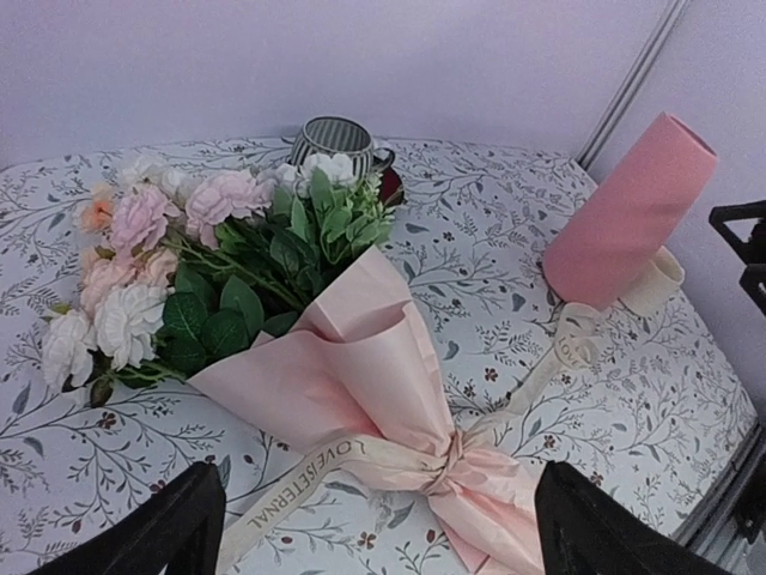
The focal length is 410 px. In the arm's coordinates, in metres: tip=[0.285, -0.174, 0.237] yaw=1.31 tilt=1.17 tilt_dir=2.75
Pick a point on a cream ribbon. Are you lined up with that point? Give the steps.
Cream ribbon: at (572, 352)
Where the gripper would land if lowered vertically: (294, 541)
Gap right in the image ≈ 0.304 m
Gap up in the image ≈ 0.204 m
Image right, in the arm's axes = (cos(yaw), sin(yaw)) = (cos(1.31), sin(1.31)) = (0.258, 0.966)
Image up, in the arm's axes = (-sin(yaw), cos(yaw)) = (-0.966, 0.258)
Move = gap right · image right + gap up · image up = 0.304 · (0.258, 0.966) + 0.204 · (-0.966, 0.258) = (-0.119, 0.346) m
New position = tip + move = (0.285, -0.174) + (-0.119, 0.346) = (0.166, 0.172) m
Distance to move = √((-0.119)² + 0.346²) = 0.366 m
Lined up (within 0.02 m)? 0.366 ≥ 0.02, so no
